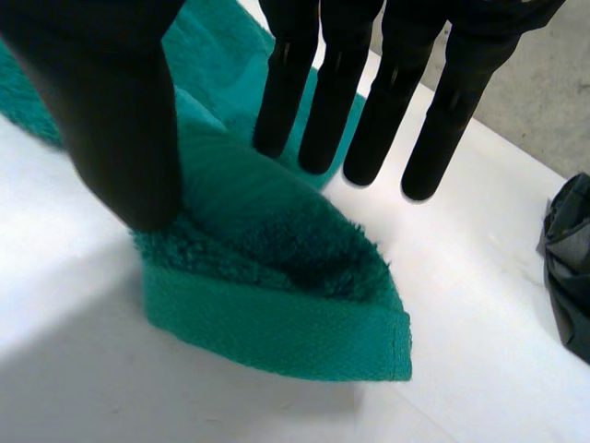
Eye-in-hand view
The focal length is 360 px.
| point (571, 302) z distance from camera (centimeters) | 24 |
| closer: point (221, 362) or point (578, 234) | point (221, 362) |
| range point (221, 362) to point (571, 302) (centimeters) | 24 |
